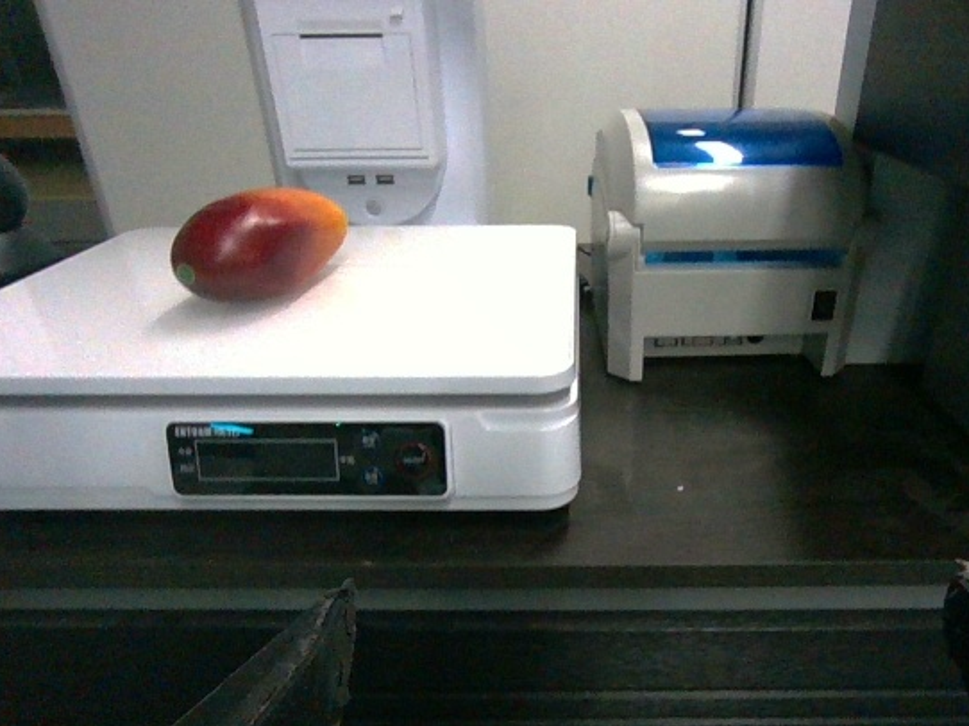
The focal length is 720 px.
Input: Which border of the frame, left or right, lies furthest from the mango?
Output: right
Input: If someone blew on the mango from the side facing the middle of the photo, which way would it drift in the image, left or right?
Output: left
